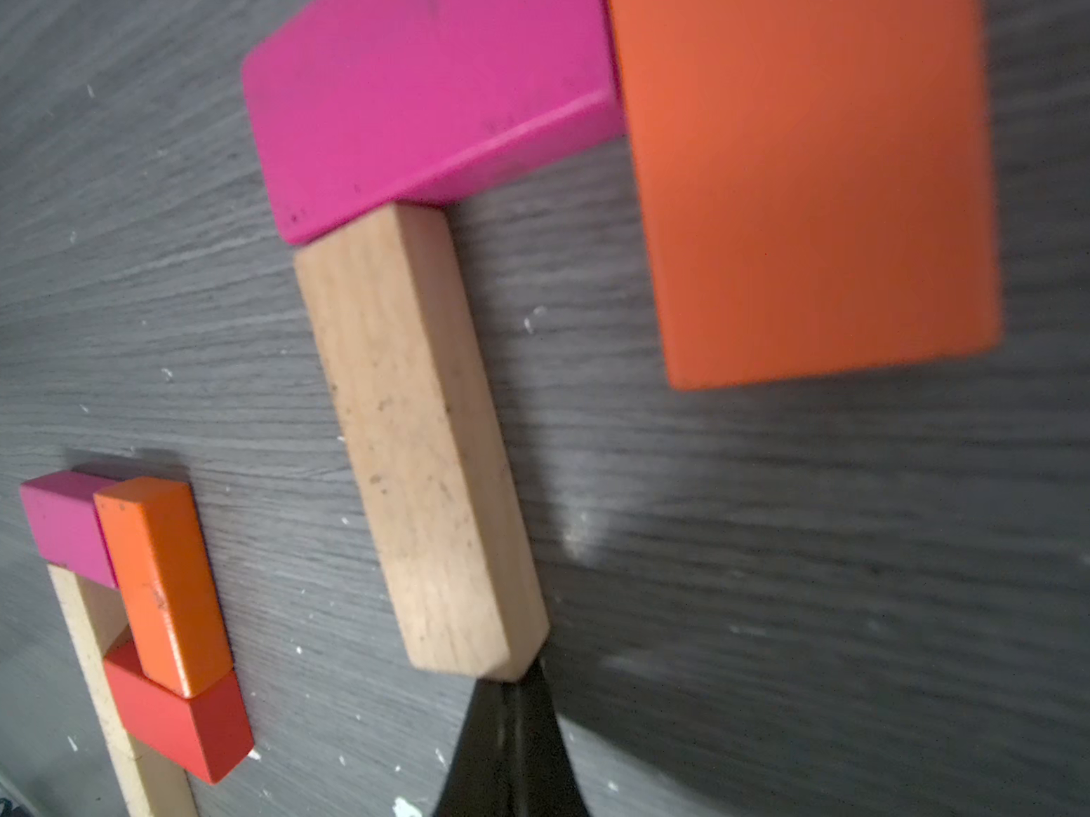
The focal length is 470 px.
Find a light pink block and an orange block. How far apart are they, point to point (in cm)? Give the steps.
Light pink block: at (430, 85), depth: about 6.1 cm
Orange block: at (144, 508), depth: about 13.1 cm
Offset across the image: about 11.3 cm
Depth offset = 13.1 - 6.1 = 7.0 cm
Total distance = sqrt(offset across the image^2 + depth offset^2) = sqrt(11.3^2 + 7.0^2) = 13.3 cm
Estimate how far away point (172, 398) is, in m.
0.134
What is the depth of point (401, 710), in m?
0.118
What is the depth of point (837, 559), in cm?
6.5
